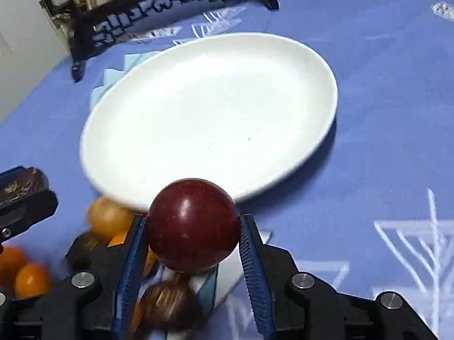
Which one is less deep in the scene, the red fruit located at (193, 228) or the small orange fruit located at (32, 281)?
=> Going with the red fruit.
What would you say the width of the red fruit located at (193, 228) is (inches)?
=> Probably around 1.4 inches.
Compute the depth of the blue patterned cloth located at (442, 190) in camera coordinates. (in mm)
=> The depth is 174 millimetres.
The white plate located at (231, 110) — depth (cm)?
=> Looks like 30.8 centimetres.
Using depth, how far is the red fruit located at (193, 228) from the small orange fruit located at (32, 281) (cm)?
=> Just about 18.0 centimetres.
